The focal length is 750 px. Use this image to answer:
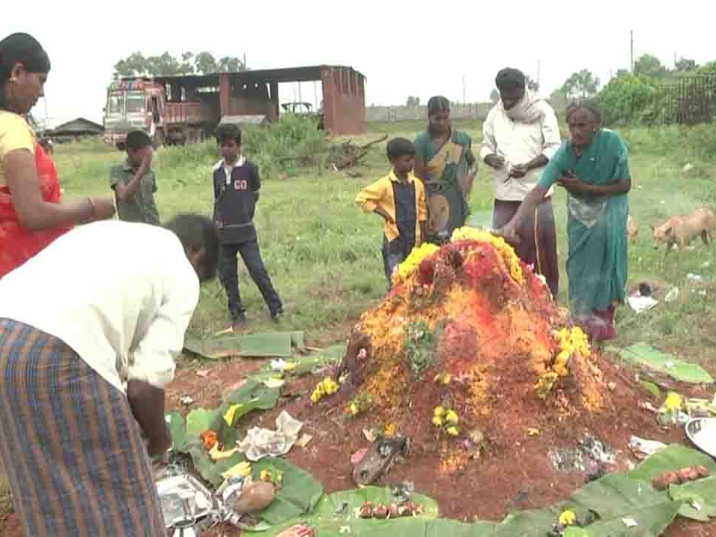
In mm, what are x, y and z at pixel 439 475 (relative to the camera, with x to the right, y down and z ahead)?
(382, 967, 3489)

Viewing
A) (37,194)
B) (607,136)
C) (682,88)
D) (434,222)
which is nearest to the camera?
(37,194)

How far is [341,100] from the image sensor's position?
27.9m

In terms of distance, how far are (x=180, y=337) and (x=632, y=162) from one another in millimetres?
16367

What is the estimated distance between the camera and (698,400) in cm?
431

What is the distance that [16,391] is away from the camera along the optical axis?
1.98 meters

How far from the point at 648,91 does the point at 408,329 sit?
25753 millimetres

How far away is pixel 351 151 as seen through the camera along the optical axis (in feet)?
67.3

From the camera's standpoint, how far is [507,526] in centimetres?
304

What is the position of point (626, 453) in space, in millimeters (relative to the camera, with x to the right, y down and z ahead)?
(1345, 930, 3706)

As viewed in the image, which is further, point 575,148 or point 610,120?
point 610,120

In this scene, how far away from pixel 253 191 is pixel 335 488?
3177 mm

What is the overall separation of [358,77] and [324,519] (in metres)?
27.9

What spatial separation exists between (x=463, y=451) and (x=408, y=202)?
249 cm

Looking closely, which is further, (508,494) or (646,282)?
(646,282)

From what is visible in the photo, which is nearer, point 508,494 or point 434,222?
point 508,494

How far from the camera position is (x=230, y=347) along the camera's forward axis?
578cm

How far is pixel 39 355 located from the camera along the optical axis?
1.94 meters

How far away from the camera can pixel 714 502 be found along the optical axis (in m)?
3.32

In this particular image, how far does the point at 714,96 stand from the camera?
23108 mm

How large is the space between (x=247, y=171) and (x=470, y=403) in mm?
3196

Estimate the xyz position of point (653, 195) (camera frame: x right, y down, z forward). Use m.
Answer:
(4.92, -1.22, 12.26)

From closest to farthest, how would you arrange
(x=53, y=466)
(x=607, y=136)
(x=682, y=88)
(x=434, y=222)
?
1. (x=53, y=466)
2. (x=607, y=136)
3. (x=434, y=222)
4. (x=682, y=88)
